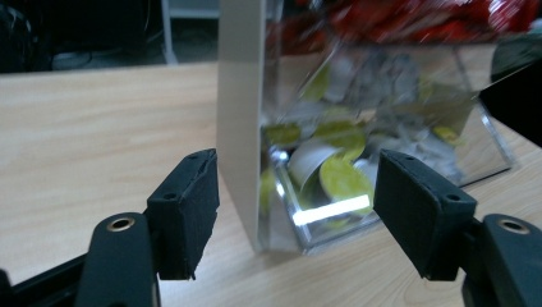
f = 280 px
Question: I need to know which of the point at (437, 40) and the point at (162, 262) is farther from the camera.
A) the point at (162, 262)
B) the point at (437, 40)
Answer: B)

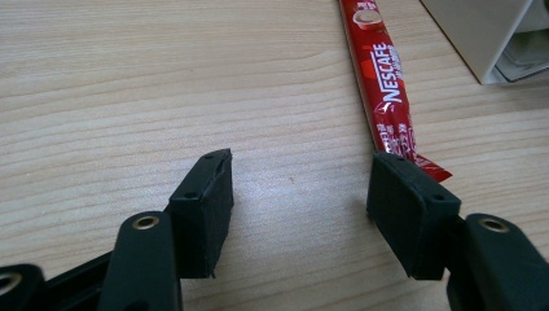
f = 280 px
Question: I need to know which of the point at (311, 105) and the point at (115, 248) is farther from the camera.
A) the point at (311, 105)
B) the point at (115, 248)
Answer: A)

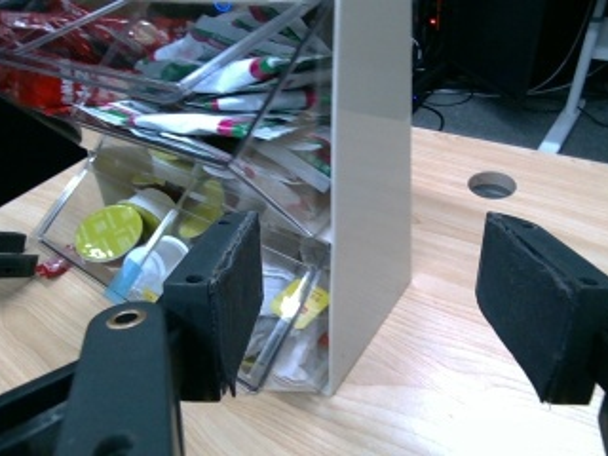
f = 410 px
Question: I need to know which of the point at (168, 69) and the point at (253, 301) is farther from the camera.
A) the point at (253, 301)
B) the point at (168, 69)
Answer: B)

